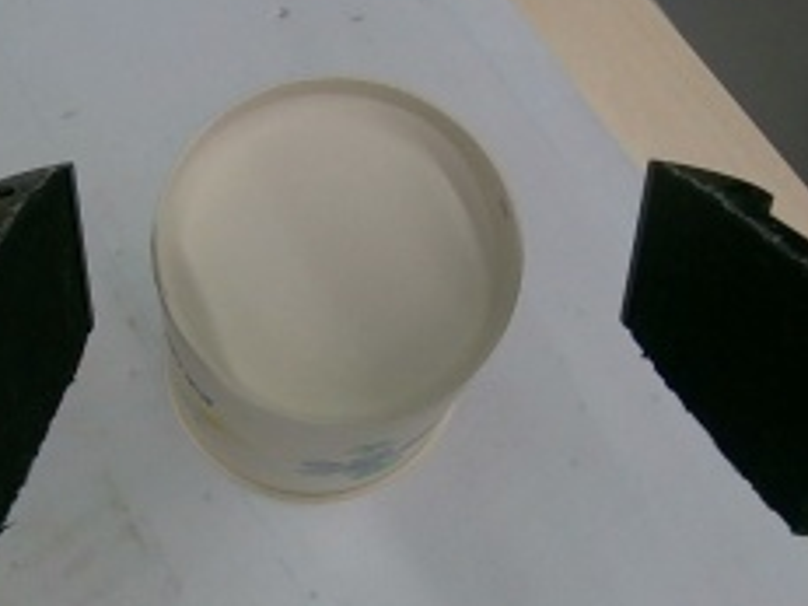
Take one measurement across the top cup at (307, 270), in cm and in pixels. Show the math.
True size ~ 5.5 cm
Edge pixels: (171, 173), (467, 385)
Apparent size = sqrt((467 - 171)**2 + (385 - 173)**2) = 364 px
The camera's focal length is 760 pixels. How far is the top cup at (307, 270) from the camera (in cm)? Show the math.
Distance from the camera = focal length * true size / apparent size = 760 * 5.5 / 364 = 11.5 cm
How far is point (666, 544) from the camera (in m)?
0.270
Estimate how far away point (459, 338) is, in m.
0.114
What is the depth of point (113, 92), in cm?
32.2
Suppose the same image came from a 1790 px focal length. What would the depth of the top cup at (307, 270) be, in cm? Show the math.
Distance from the camera = focal length * true size / apparent size = 1790 * 5.5 / 364 = 27.0 cm
